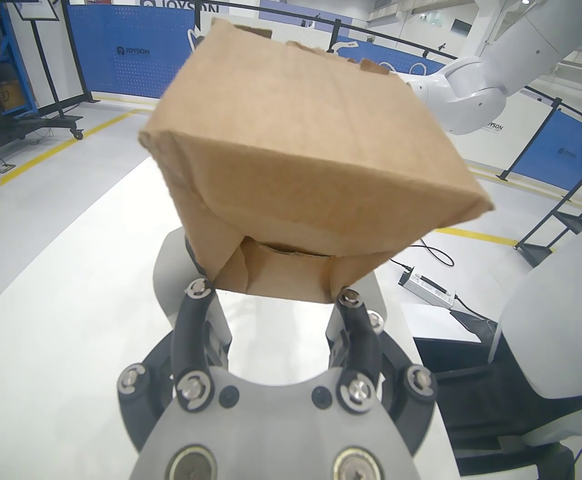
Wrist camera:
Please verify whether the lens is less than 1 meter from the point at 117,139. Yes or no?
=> No
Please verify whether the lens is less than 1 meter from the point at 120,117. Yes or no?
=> No
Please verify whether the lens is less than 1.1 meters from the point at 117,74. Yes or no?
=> No
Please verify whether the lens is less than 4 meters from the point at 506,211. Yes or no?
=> Yes
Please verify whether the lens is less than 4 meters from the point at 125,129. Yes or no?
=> Yes
